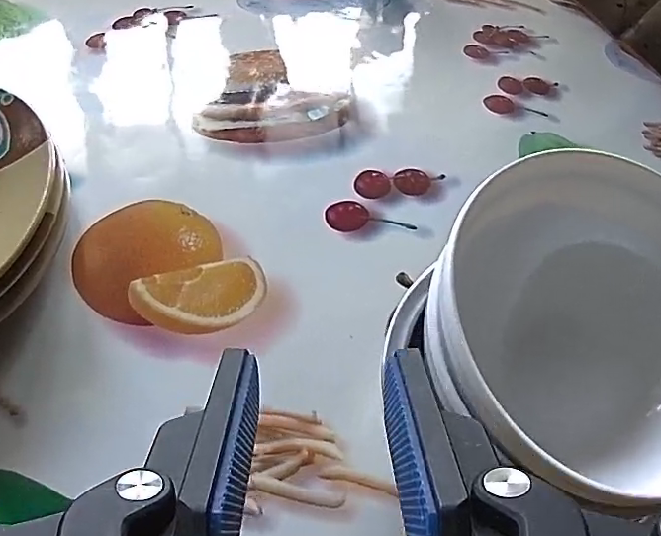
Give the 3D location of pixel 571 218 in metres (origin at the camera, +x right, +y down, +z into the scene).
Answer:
(0.079, -0.015, 0.187)

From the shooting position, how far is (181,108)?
1.001 ft

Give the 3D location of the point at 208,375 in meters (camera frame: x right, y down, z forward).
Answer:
(-0.045, 0.040, 0.218)

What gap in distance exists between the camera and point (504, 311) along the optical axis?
0.19 m

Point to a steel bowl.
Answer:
[405,327]

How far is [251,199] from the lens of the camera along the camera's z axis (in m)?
0.27

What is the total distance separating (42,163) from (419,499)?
0.20 metres

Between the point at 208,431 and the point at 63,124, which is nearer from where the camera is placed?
the point at 208,431

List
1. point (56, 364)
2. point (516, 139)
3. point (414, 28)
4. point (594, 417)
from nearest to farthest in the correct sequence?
point (594, 417) → point (56, 364) → point (516, 139) → point (414, 28)

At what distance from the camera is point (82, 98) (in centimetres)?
30.0

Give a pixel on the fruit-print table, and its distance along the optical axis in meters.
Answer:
(162,45), 0.338 meters

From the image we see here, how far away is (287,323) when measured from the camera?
0.24m

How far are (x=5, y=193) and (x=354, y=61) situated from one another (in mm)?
220

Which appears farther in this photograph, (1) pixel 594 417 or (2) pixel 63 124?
(2) pixel 63 124

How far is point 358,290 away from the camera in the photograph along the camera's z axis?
252 mm

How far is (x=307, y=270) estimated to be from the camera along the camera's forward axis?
0.834 feet

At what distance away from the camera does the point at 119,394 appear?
0.21 meters

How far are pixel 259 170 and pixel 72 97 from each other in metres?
0.12

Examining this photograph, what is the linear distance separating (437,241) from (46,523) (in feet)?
0.73
